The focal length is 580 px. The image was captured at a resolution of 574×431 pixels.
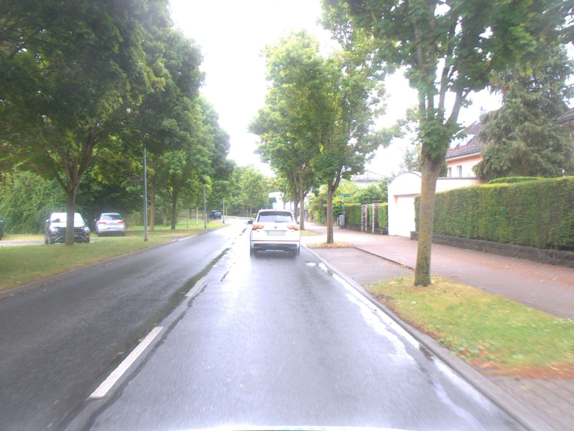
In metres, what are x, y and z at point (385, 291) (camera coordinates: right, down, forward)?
(1.83, 1.35, 10.78)

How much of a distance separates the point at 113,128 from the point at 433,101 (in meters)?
16.7

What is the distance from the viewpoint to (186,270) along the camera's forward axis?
607 inches

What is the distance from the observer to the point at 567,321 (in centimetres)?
731

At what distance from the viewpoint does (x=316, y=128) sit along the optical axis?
25.0 m

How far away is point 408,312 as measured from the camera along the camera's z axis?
8.73 meters

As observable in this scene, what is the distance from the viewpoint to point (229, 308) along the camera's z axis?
9117mm

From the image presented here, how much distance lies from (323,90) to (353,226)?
24464mm

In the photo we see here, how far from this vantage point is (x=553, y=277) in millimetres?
12052

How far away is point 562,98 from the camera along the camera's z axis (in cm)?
2900

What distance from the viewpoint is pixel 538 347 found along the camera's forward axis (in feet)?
19.9

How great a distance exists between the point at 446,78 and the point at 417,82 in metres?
1.03

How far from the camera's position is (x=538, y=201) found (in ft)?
52.9

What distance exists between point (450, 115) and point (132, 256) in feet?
41.6

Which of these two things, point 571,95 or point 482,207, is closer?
point 482,207

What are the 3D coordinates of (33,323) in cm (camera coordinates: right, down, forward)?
(-350, 142, 794)

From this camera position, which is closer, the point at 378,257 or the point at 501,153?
the point at 378,257

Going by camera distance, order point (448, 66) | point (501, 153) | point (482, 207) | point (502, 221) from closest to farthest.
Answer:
point (448, 66) < point (502, 221) < point (482, 207) < point (501, 153)

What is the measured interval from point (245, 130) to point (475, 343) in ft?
71.3

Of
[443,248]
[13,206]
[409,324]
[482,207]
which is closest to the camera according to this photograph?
[409,324]

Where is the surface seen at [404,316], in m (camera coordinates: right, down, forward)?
(1.72, 1.41, 8.52)

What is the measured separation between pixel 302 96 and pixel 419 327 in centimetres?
2107

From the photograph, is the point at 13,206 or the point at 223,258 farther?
the point at 13,206
